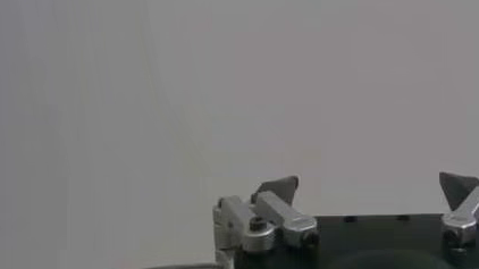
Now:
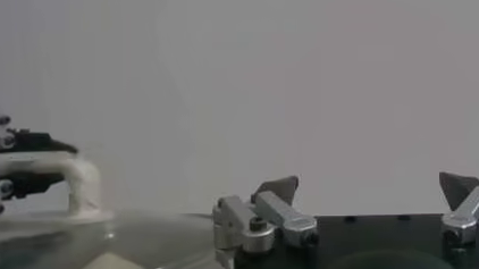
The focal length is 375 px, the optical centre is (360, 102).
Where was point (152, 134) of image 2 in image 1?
[161, 174]
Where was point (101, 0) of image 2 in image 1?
[105, 44]
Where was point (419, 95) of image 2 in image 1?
[427, 116]
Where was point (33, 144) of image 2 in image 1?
moved
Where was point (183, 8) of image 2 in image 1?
[184, 46]
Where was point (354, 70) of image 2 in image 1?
[359, 96]
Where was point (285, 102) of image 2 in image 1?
[291, 133]
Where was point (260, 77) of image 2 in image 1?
[265, 109]
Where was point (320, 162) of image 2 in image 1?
[330, 192]
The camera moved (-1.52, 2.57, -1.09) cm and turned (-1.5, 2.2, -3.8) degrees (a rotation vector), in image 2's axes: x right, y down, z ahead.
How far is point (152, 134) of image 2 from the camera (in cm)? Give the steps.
Same point in image 1: (161, 174)
Lens distortion: small
Without the rotation = (161, 174) rotated by (1.5, -2.2, 3.8) degrees = (139, 151)
Parallax in y = 151 − 134 = 17 px
Pixels from centre = 151 − 102 = 49 px
Depth = (focal length × move down − pixels from centre × move ahead) / parallax = (375 × 2.57 − 49 × (-1.09)) / 17 = (963.75 − (-53.41)) / 17 = 1017.16 / 17 = 59.8 cm
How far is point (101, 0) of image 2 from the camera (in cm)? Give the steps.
Same point in image 1: (105, 44)
Lens distortion: small
Without the rotation = (105, 44) rotated by (1.5, -2.2, 3.8) degrees = (87, 14)
Parallax in x = 87 − 101 = -14 px
Pixels from centre = 87 − 360 = -273 px
Depth = (focal length × move right − pixels from centre × move ahead) / parallax = (375 × (-1.52) − (-273) × (-1.09)) / (-14) = (-570 − 297.57) / (-14) = -867.57 / (-14) = 62.0 cm
